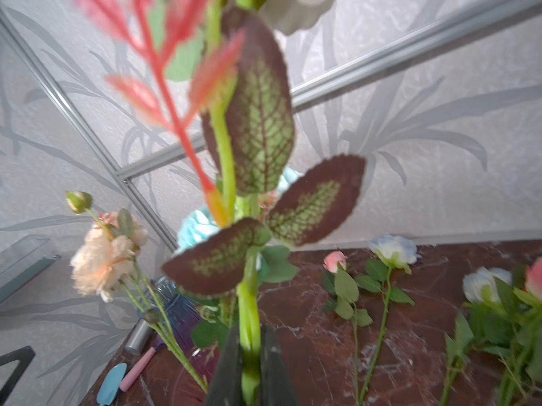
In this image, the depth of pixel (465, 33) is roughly 346 millimeters.
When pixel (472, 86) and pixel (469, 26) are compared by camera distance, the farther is pixel (472, 86).
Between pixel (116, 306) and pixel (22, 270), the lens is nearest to pixel (22, 270).
